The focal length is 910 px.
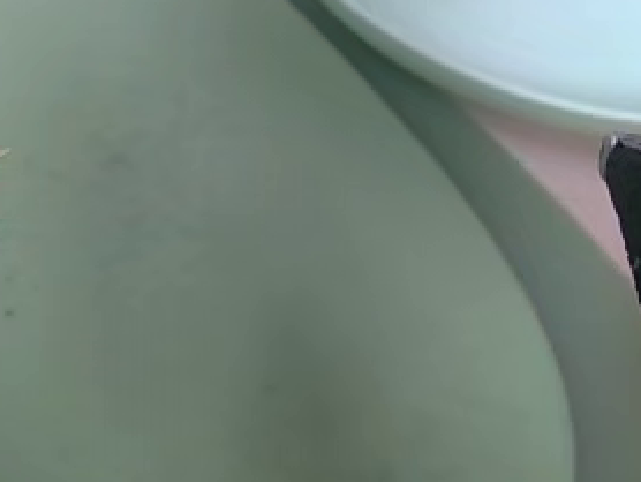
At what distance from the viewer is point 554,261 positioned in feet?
0.724

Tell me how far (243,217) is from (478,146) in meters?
0.064

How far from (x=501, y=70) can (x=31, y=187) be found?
0.126 metres

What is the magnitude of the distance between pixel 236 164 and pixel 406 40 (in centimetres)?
5.4

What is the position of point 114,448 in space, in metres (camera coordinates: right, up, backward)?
(-0.041, -0.041, -0.183)

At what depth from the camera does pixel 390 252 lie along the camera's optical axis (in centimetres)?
21.6

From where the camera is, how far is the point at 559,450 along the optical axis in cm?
19.7

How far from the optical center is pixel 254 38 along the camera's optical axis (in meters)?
0.244

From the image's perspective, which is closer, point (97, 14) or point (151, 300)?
point (151, 300)

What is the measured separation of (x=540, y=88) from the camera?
0.244 m

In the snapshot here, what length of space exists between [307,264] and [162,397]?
0.045 m

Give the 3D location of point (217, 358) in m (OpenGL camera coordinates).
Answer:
(-0.022, -0.024, -0.196)

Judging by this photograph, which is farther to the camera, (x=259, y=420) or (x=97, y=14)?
(x=97, y=14)

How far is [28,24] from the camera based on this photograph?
0.236 meters

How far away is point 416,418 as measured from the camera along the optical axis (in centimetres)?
19.6

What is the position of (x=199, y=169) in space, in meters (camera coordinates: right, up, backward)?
(-0.029, 0.018, -0.220)

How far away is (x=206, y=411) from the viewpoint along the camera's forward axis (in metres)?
0.190

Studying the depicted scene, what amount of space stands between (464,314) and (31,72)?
123mm

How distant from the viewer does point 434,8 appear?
0.257 meters

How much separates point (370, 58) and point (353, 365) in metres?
0.088
